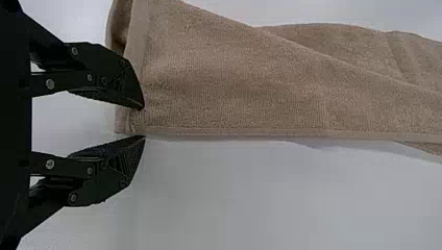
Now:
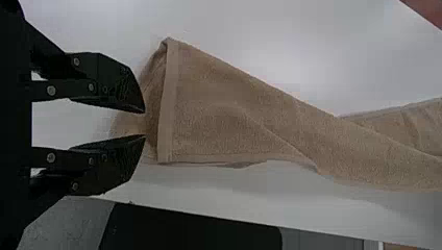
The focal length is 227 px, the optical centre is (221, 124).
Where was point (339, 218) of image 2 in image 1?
out of view
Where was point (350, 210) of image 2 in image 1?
out of view
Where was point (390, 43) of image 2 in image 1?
out of view
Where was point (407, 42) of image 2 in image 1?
out of view
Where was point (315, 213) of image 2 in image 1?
out of view
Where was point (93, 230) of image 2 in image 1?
out of view
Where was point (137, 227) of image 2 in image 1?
out of view
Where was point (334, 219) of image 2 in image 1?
out of view
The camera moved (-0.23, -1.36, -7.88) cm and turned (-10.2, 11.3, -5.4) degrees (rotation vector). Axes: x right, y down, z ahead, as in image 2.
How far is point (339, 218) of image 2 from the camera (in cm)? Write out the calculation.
In image 1: out of view, so can't triangulate
Depth ≈ 36.5 cm
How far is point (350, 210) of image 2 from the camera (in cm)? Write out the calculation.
In image 1: out of view, so can't triangulate
Depth ≈ 37.8 cm
